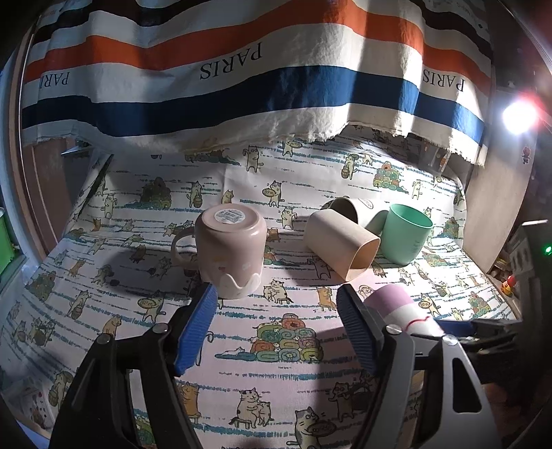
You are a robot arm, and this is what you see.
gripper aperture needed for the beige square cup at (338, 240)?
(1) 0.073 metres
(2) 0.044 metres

1

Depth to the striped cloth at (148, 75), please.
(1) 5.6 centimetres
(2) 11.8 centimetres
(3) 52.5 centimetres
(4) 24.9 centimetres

4

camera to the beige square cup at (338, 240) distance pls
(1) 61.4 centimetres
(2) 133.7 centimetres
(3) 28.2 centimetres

3

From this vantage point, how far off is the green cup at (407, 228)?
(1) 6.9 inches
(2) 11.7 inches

2

